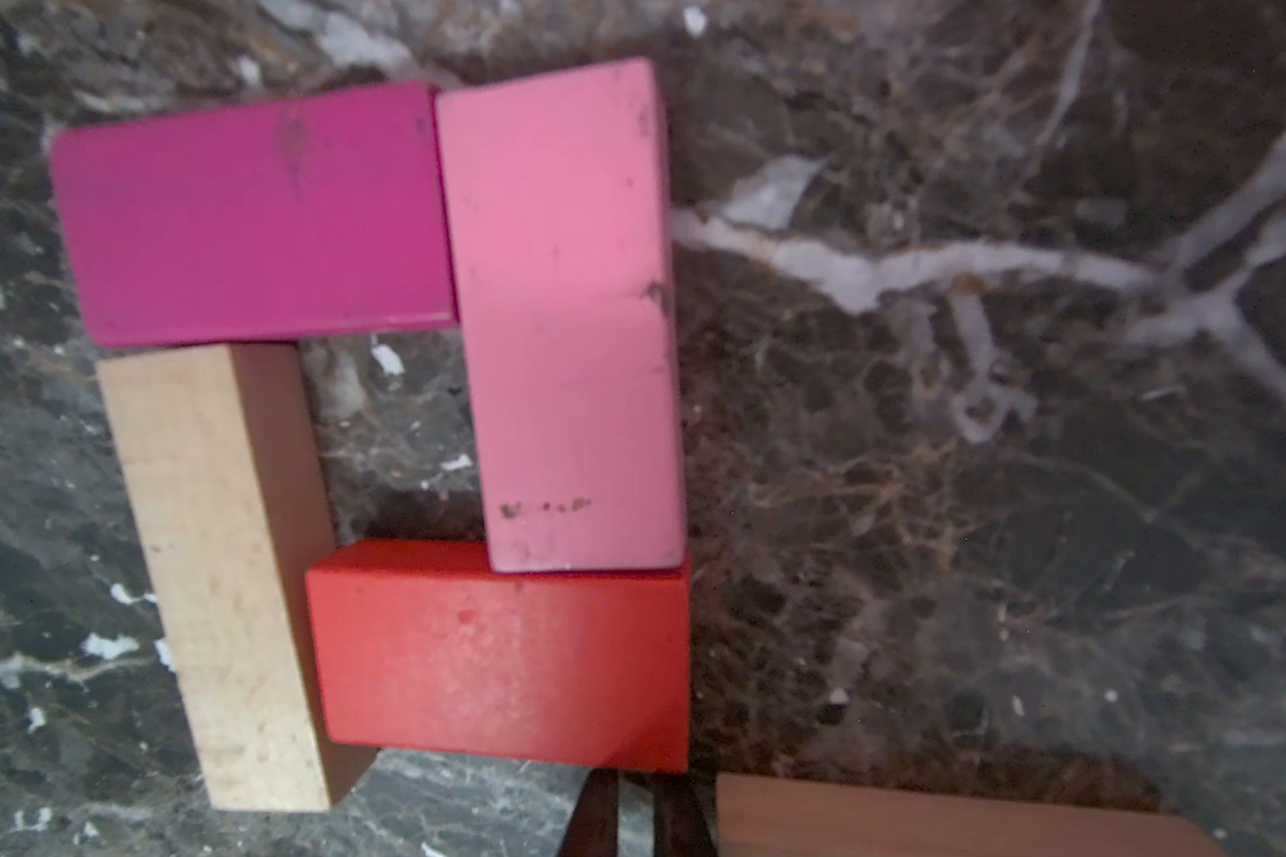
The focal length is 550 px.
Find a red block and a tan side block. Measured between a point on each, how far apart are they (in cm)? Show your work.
Red block: pixel (465, 658), depth ≈ 8.6 cm
Tan side block: pixel (207, 408), depth ≈ 8.5 cm
Offset in the image plane ≈ 5.3 cm
Depth offset = 8.6 - 8.5 = 0.1 cm
Straight-line distance = sqrt(offset in the image plane^2 + depth offset^2) = sqrt(5.3^2 + 0.1^2) = 5.3 cm
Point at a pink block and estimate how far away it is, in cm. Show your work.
Location: (552, 145)
Edge pixels: (463, 334), (672, 311)
Apparent size = sqrt((672 - 463)^2 + (334 - 311)^2) = 210 px
Real size ≈ 2.9 cm
Distance from the camera = focal length * real size / apparent size = 550 * 2.9 / 210 = 7.6 cm
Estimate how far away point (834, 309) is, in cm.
8.2
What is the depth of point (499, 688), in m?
0.086
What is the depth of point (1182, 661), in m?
0.085
